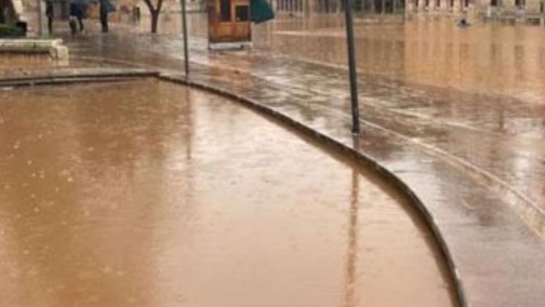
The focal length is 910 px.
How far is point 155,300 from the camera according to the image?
5.28 meters

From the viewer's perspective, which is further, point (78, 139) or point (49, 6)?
point (49, 6)

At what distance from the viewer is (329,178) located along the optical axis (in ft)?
28.4

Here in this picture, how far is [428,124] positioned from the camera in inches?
445

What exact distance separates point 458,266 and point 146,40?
29.9 m

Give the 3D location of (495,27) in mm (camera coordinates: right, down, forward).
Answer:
(10474, -5950, 42751)

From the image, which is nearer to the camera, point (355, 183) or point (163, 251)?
point (163, 251)

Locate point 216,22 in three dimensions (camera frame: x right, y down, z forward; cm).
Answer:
(-166, -388, 2712)

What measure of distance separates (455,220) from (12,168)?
5117 millimetres

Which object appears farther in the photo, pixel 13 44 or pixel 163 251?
pixel 13 44

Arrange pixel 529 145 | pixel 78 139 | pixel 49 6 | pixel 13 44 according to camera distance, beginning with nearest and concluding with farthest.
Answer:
pixel 529 145 → pixel 78 139 → pixel 13 44 → pixel 49 6

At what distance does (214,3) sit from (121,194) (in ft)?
64.3

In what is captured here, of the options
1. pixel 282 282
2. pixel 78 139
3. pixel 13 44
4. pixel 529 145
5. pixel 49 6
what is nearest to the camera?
pixel 282 282

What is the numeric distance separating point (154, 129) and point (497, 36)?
2369cm

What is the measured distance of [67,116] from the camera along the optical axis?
13688 mm

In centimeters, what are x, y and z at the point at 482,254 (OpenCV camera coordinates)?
(128, 62, 554)

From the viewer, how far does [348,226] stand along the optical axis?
6.86m

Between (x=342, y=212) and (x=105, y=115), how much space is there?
7148 millimetres

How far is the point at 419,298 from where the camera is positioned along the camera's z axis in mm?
5200

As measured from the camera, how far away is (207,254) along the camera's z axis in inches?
243

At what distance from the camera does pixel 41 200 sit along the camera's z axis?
8.02m

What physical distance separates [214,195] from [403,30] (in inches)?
1327

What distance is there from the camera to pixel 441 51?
84.5 feet
